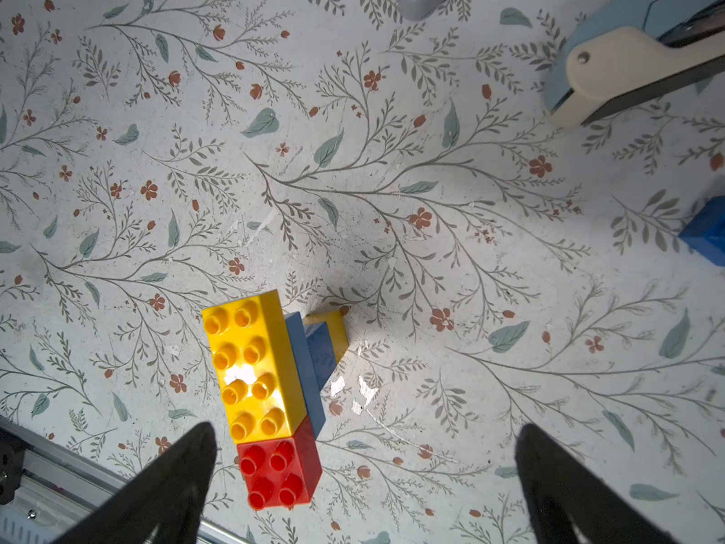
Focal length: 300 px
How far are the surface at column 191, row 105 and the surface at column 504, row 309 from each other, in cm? The actual distance between the surface at column 191, row 105 and the surface at column 504, row 309 is close to 30.4 cm.
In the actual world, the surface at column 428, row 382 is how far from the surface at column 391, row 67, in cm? The direct distance between the surface at column 428, row 382 and the surface at column 391, row 67 works out to 23.2 cm.
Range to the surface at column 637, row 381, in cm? In this image, the depth of the surface at column 637, row 381 is roughly 21.8 cm.
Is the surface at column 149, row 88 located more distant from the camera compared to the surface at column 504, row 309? Yes.
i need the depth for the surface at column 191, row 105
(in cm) The distance from the camera to the surface at column 191, row 105 is 26.4 cm.
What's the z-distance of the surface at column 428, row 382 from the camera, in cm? Measured from the camera, the surface at column 428, row 382 is 24.8 cm away.
